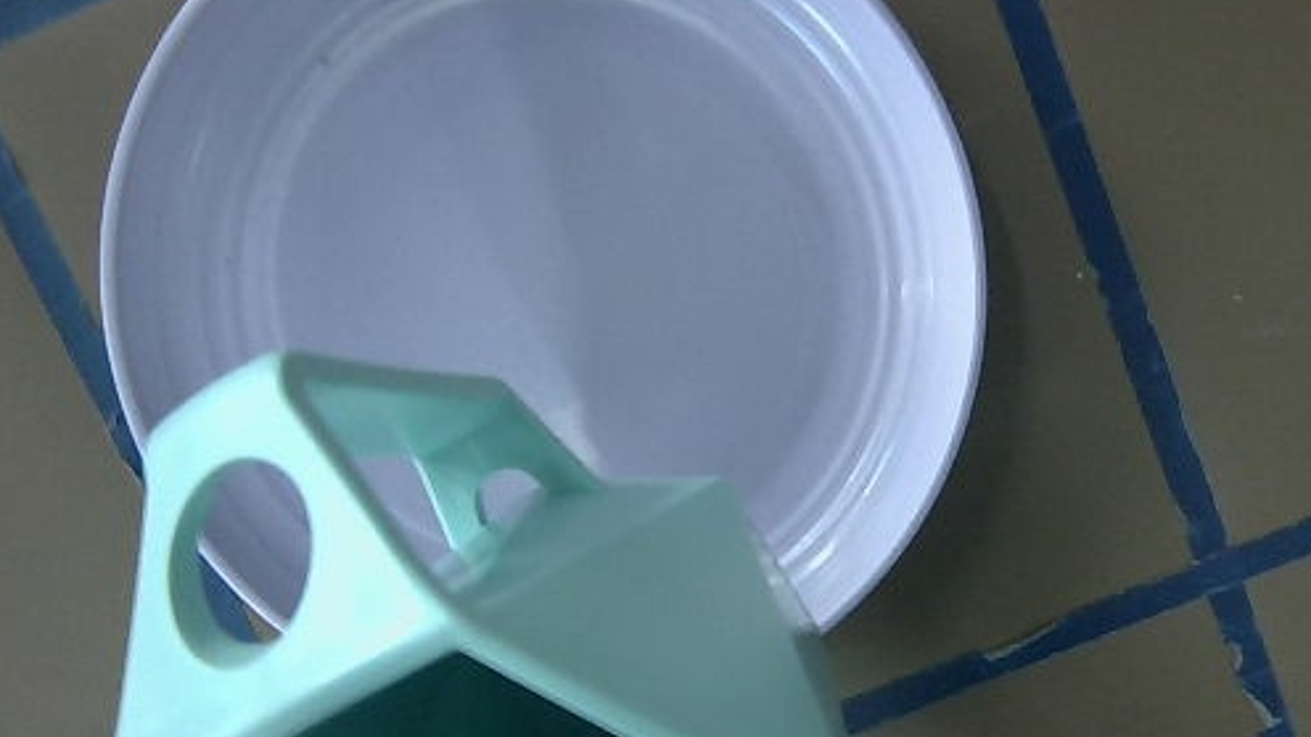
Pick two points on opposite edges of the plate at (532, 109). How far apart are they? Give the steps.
True size ≈ 19.3 cm
Edge pixels: (145, 74), (980, 305)
Size in pixels = √((980 − 145)² + (305 − 74)²) = 866 px
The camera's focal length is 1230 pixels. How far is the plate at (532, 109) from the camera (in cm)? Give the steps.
Depth = focal length × true size ÷ size in pixels = 1230 × 19.3 ÷ 866 = 27.4 cm
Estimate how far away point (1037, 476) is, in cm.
31.5
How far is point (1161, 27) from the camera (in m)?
0.29
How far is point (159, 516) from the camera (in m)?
0.16
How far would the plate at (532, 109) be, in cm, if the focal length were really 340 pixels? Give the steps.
Depth = focal length × true size ÷ size in pixels = 340 × 19.3 ÷ 866 = 7.6 cm
